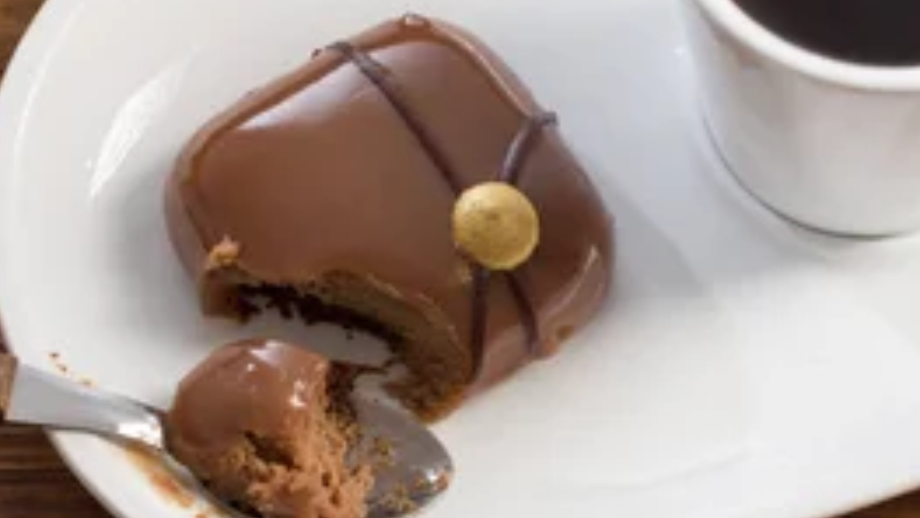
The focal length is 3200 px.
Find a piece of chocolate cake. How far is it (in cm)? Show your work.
Location: (400, 208)
Edges: (187, 148), (610, 271)
Apparent size = √((610 − 187)² + (271 − 148)²) = 441 px
Physical size ≈ 7.0 cm
Depth = focal length × physical size ÷ apparent size = 3200 × 7.0 ÷ 441 = 50.8 cm
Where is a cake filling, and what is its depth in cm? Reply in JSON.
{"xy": [274, 435], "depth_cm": 50.4}
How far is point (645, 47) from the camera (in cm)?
54.7
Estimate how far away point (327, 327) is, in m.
0.529
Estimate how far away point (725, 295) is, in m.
0.534
